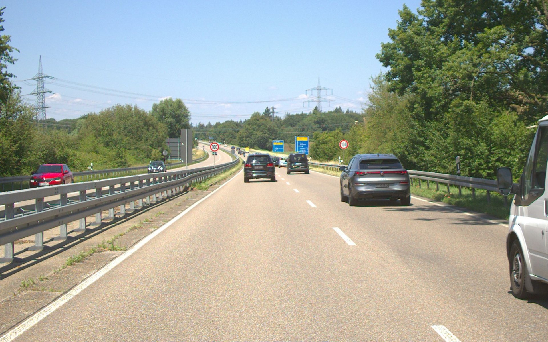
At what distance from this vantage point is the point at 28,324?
8813 millimetres

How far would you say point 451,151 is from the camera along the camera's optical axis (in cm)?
4700

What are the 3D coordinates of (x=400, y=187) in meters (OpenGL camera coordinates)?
(3.60, -0.57, -27.44)

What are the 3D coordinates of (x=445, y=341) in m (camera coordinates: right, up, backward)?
(1.42, -1.42, -8.01)

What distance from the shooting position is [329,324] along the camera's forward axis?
8.94 meters

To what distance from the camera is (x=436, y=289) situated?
11205 millimetres

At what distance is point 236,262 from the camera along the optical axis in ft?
45.9

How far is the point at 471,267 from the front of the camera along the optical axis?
13395 mm

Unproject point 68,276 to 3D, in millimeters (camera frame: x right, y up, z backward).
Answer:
(-2570, -1370, -12351)

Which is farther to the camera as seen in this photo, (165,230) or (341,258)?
(165,230)

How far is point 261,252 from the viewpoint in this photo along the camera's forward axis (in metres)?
15.4

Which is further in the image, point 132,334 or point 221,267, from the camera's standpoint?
point 221,267

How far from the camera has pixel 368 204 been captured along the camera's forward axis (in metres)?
27.8

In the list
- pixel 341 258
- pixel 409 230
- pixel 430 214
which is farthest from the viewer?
pixel 430 214

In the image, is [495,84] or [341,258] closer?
[341,258]

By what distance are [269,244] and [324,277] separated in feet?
15.0

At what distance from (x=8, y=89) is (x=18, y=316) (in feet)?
147

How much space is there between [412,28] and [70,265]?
44338 mm

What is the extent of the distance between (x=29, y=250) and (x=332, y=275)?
19.0ft

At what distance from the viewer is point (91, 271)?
1295 cm

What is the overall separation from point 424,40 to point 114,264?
39.5 m

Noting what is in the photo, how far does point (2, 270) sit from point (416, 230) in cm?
923

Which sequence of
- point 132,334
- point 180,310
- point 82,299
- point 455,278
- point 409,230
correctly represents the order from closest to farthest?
point 132,334
point 180,310
point 82,299
point 455,278
point 409,230
